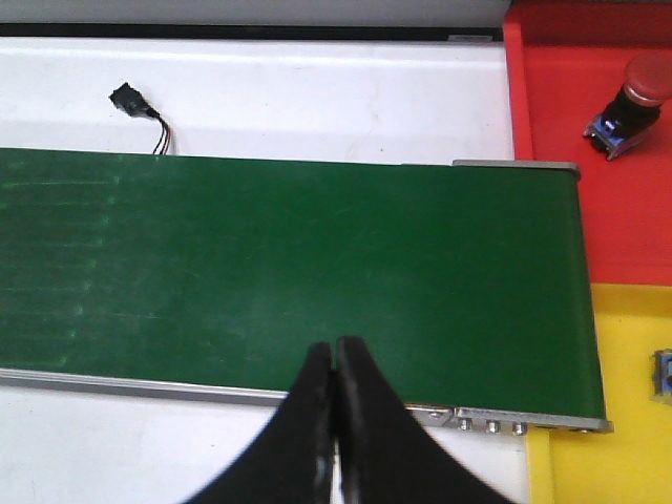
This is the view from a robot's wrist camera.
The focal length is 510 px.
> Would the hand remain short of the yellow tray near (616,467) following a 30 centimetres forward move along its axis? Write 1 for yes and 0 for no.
0
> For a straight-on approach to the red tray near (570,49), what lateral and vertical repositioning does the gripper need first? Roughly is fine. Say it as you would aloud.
twenty centimetres right / seven centimetres up
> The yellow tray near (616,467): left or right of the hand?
right
